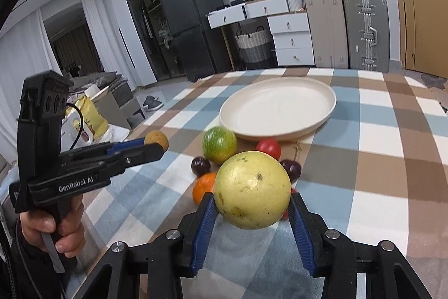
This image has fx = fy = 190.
Question: Image question: is the dark fridge at <186, 24> up or down from the large yellow-green fruit at <252, 189>? Format: JSON
Answer: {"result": "up"}

Question: Based on the image, is the large yellow-green fruit at <252, 189> more than 29 millimetres across? Format: JSON
Answer: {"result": true}

Question: The large yellow-green fruit at <252, 189> stays put while the dark fridge at <186, 24> is moved to it. Is that move closer to the camera or farther from the camera? Format: JSON
Answer: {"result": "closer"}

